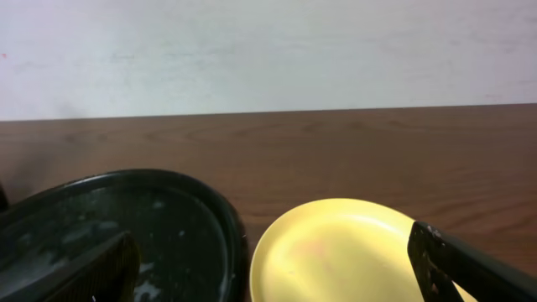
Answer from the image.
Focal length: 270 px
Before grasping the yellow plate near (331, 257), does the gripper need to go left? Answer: no
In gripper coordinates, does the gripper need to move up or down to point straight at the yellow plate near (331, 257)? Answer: Go down.
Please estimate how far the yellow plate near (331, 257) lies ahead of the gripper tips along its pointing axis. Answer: Around 5.2 inches forward.
